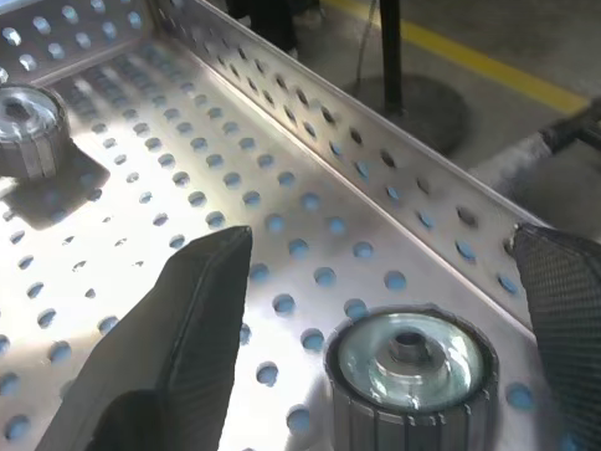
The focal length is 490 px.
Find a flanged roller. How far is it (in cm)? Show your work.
Position in the image: (15, 126)
Opposite edges: (14, 85), (14, 177)
Apparent size = 177 - 85 = 92 px
Physical size ≈ 3.8 cm
Depth = focal length · physical size / apparent size = 490 · 3.8 / 92 = 20.2 cm
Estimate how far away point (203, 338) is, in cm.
7.1
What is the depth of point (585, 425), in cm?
7.7
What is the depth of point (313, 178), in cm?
18.0
